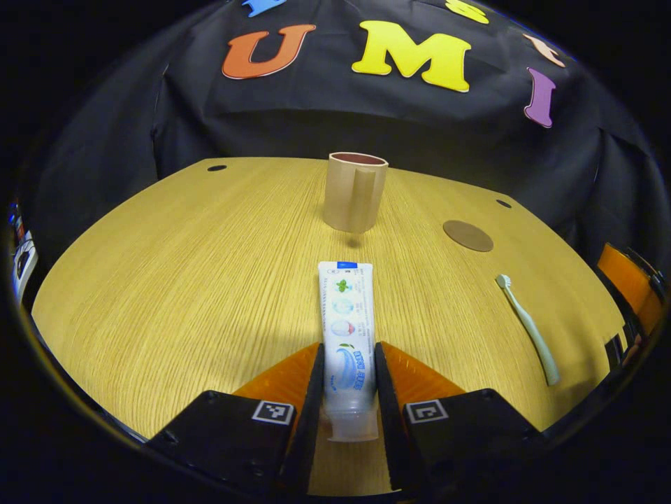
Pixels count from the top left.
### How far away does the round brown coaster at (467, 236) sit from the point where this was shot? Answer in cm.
34.7

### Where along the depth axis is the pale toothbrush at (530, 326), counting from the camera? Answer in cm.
17.0

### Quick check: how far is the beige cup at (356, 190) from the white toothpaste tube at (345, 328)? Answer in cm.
17.5

